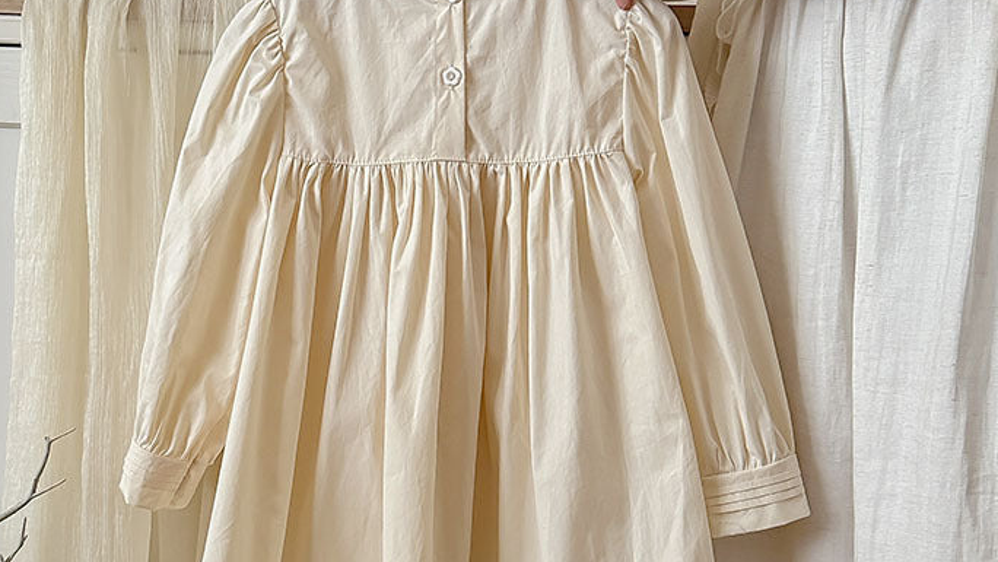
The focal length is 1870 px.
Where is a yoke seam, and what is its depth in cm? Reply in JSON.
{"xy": [447, 159], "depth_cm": 127.8}
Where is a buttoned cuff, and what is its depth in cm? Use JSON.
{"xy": [755, 498], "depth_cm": 126.4}
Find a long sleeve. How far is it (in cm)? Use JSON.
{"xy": [706, 286], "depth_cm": 125.8}
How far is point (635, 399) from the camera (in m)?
1.269
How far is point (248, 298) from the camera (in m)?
1.286
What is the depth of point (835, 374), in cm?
128.1
